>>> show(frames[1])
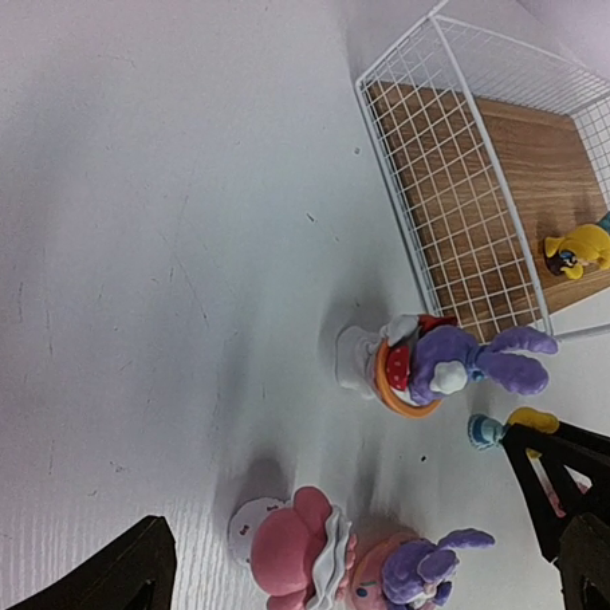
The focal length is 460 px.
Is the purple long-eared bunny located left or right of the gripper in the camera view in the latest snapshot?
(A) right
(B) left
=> A
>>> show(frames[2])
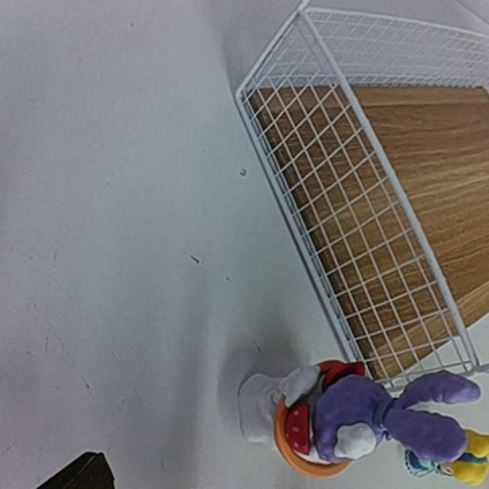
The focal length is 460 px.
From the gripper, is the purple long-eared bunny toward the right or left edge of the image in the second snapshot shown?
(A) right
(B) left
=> A
